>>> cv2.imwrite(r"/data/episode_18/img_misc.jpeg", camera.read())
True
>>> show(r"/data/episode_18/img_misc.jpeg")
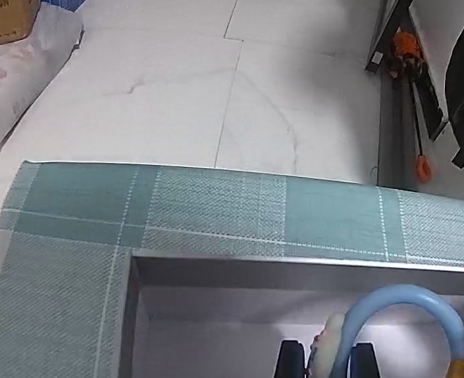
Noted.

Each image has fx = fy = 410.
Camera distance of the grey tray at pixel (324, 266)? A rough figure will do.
Around 13 cm
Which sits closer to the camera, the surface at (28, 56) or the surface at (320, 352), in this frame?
The surface at (320, 352)
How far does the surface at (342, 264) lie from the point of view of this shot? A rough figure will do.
Around 13 cm
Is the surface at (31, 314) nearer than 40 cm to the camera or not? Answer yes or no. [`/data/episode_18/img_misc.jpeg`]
Yes
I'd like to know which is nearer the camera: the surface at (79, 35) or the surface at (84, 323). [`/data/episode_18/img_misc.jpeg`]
The surface at (84, 323)
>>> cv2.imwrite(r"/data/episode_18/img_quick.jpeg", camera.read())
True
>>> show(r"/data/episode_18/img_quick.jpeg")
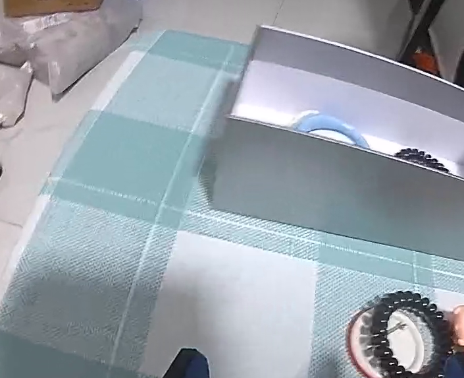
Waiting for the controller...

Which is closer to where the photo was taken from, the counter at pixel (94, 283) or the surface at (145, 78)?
The counter at pixel (94, 283)
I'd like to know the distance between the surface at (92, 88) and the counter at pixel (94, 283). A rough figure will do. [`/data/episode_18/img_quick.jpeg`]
Around 85 cm
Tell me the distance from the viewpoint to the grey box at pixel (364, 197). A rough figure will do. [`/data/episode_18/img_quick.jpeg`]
Around 19 cm
